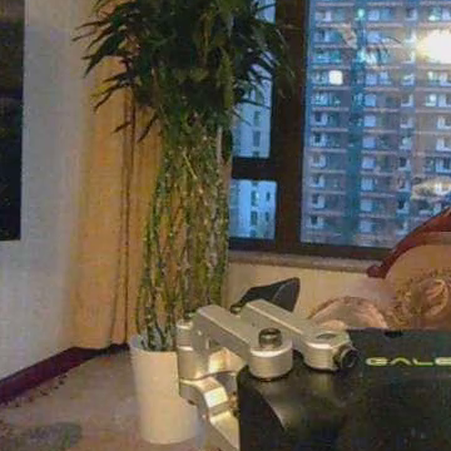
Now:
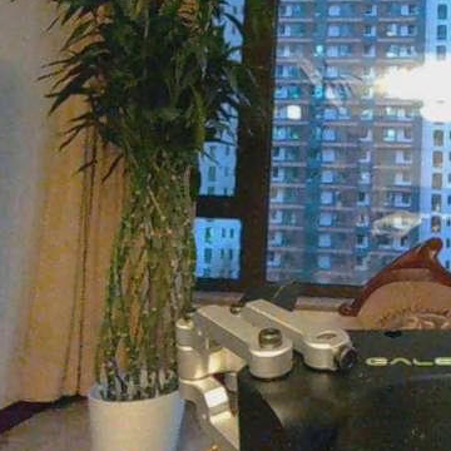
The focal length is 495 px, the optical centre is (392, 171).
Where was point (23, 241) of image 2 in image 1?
[70, 198]
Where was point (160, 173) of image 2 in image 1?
[192, 133]
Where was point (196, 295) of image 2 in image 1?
[231, 253]
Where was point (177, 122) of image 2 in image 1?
[207, 82]
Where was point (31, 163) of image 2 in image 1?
[75, 124]
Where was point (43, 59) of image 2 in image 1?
[77, 20]
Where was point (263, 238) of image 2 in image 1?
[299, 201]
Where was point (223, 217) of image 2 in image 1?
[261, 179]
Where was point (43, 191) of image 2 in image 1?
[87, 151]
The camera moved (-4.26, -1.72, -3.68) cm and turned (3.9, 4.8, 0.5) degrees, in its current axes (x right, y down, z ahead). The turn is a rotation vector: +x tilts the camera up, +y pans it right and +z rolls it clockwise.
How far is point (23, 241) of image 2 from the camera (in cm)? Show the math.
Same point in image 1: (70, 198)
Lens distortion: too large to triangulate
Estimated depth ≈ 202.7 cm
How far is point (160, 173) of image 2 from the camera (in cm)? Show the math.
Same point in image 1: (192, 133)
Lens distortion: small
With the camera's turn undone = (192, 133) rotated by (-3.9, -4.8, -0.5) degrees = (142, 168)
Disparity in x = 142 − 160 = -18 px
Pixels from centre = 142 − 392 = -250 px
Depth = (focal length × move right − pixels from centre × move ahead) / disparity = (495 × (-4.26) − (-250) × (-3.68)) / (-18) = (-2108.7 − 920) / (-18) = -3028.7 / (-18) = 168.3 cm
